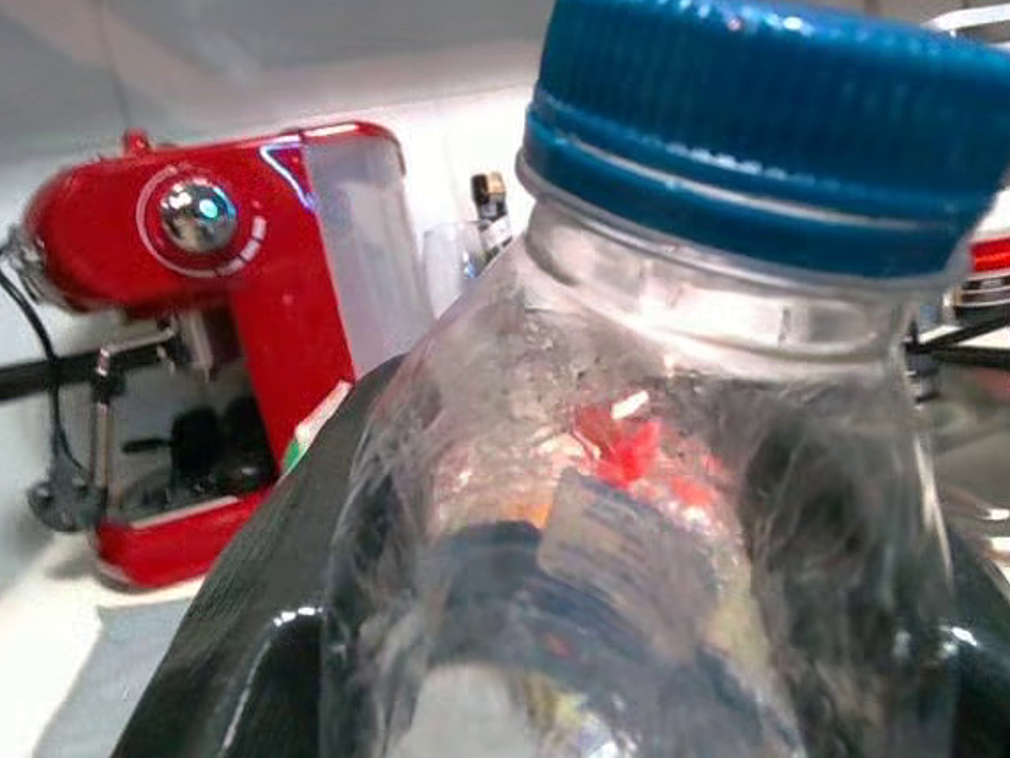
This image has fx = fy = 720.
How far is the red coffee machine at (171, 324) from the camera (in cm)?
52.0
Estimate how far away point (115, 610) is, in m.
0.453
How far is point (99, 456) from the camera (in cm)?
49.2
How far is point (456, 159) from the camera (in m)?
0.760
